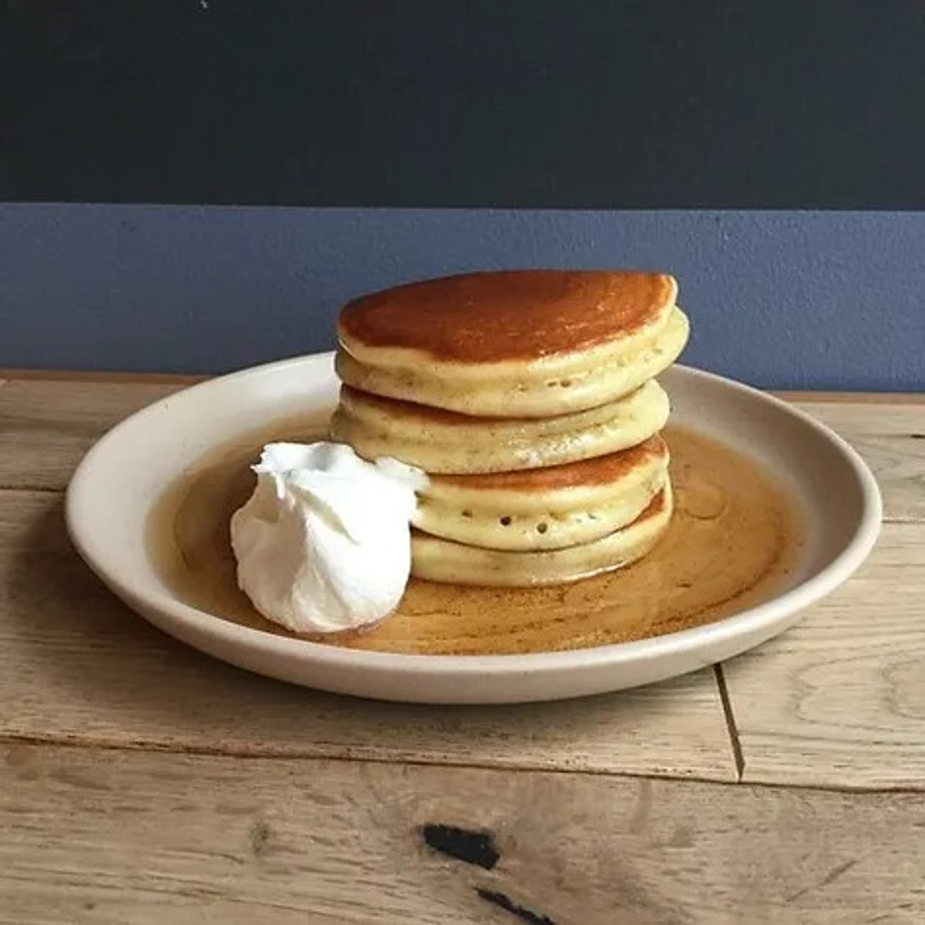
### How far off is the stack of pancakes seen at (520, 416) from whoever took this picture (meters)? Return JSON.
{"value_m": 0.622}

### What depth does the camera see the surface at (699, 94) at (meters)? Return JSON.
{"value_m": 0.779}

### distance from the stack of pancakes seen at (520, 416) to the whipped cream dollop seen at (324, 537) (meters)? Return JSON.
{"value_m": 0.072}

